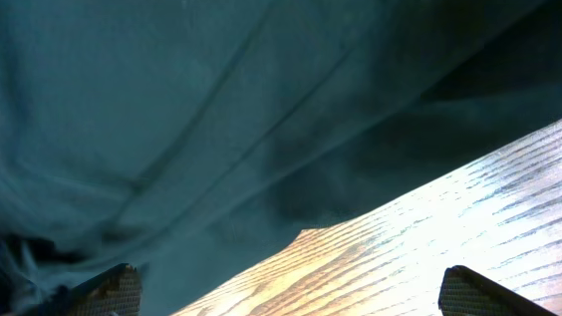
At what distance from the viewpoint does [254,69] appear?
0.528 ft

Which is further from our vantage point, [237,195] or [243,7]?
[237,195]

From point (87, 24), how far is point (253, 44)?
0.10 m

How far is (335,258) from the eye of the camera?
19.8cm

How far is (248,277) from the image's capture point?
23.7 centimetres

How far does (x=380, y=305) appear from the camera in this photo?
20.3 cm

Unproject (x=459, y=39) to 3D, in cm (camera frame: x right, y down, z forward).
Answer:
(7.0, -4.7, 12.5)

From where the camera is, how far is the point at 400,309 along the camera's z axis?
0.20 metres

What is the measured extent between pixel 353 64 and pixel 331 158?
4.9 cm

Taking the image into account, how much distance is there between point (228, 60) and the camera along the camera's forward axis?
164 millimetres

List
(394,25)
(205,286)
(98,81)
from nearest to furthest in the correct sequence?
(394,25) < (98,81) < (205,286)

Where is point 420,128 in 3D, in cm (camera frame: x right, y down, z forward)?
(6.3, -1.4, 14.5)

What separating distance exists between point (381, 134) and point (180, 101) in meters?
0.11

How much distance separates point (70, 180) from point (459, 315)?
0.906 ft

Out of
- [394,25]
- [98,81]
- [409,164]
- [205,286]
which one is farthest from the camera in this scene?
[205,286]

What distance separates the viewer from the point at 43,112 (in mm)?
232

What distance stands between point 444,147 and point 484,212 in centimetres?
4.0

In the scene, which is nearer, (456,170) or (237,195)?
(456,170)

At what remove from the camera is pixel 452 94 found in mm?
134

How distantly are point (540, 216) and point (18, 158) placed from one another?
357mm

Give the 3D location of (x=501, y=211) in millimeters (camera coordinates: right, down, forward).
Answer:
(105, 26, 149)

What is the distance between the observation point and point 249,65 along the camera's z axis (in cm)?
16.1
